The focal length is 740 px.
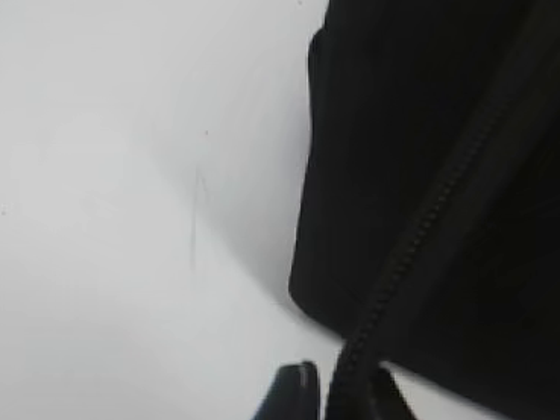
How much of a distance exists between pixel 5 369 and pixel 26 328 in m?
0.017

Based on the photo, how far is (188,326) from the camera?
28.7 centimetres

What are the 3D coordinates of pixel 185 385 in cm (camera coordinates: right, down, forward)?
(-3.4, 6.5, 27.4)

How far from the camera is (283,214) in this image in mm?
317

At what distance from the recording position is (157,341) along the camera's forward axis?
0.932 ft

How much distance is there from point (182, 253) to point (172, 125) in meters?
0.067

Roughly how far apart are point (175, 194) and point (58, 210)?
4.8 cm

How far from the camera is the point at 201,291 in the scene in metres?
0.295

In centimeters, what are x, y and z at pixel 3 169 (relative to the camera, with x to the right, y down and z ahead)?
(-11.9, -1.7, 33.1)

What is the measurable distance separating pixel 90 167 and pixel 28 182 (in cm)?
2.6

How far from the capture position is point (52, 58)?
361 millimetres

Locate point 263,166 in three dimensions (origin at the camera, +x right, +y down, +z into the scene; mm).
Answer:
(-7, -19, 329)

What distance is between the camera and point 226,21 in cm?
37.0

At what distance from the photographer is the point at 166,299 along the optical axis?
294 millimetres

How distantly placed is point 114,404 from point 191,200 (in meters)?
0.090

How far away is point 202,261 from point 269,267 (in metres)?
0.027

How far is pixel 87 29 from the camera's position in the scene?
0.369 meters

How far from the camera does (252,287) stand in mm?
297
